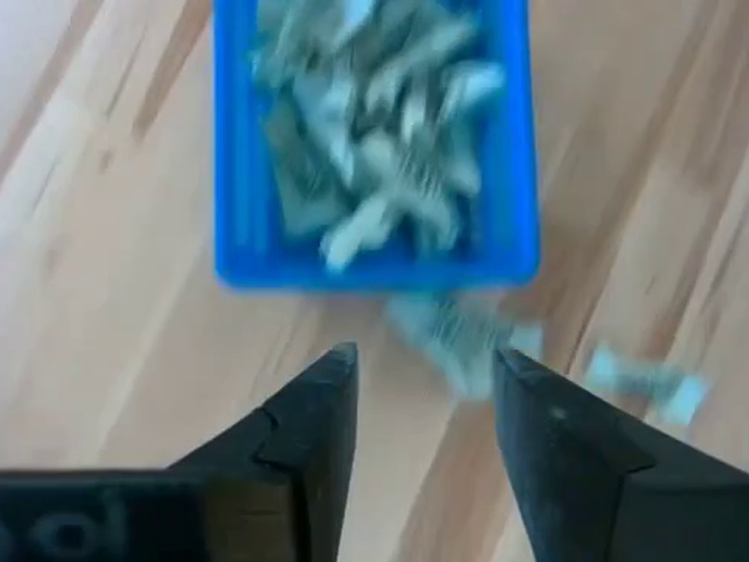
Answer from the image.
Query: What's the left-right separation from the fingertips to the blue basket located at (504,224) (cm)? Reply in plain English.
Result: I need to move sideways to line up with the blue basket located at (504,224), and the move is 3.5 centimeters to the right.
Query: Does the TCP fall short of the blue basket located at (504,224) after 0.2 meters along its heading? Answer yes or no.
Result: no
